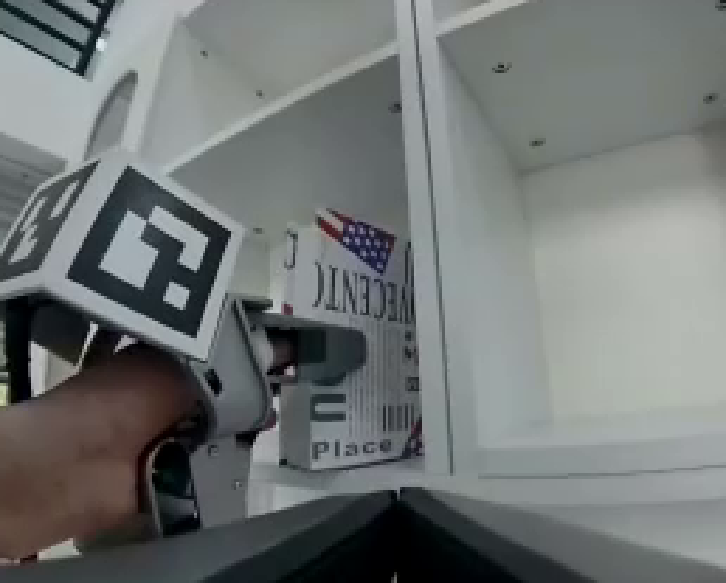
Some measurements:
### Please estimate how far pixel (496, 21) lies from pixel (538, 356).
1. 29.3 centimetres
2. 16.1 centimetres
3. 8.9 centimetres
1. 29.3 centimetres

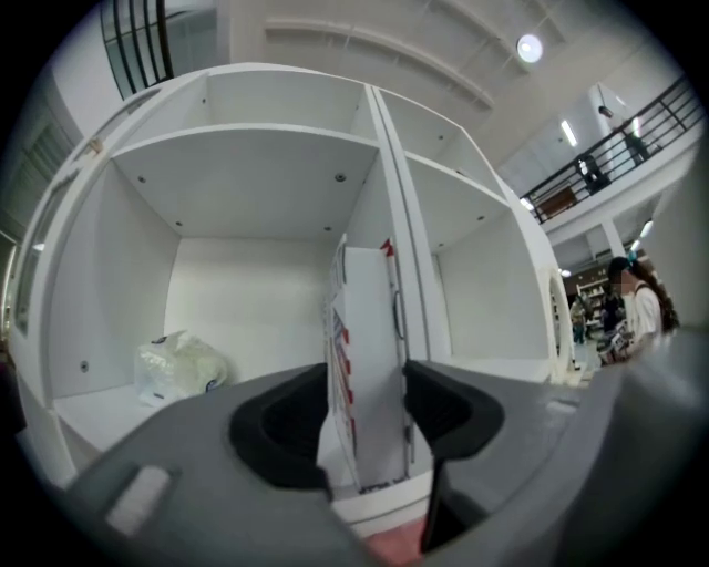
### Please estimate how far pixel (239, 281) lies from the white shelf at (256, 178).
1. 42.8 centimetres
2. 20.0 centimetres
2. 20.0 centimetres

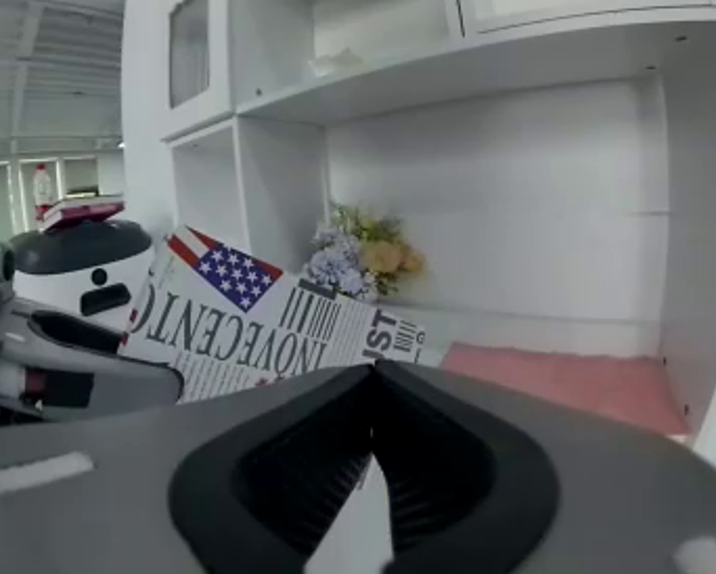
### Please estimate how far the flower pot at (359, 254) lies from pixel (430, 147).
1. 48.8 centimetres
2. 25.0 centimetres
2. 25.0 centimetres

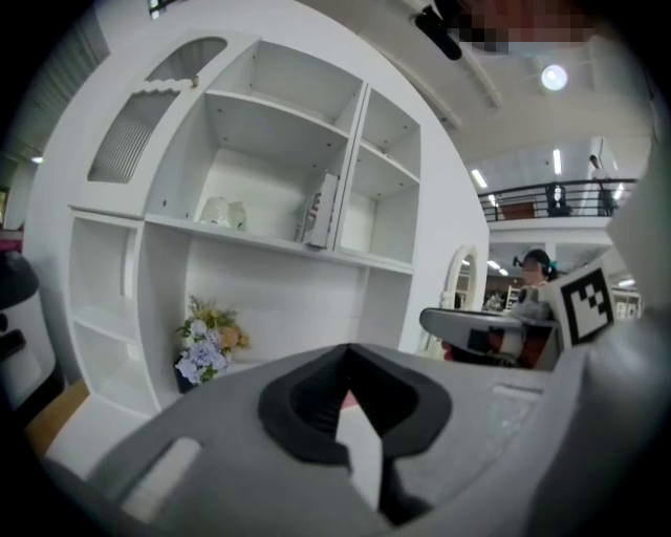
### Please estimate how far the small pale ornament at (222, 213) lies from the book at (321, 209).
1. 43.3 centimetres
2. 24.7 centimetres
2. 24.7 centimetres

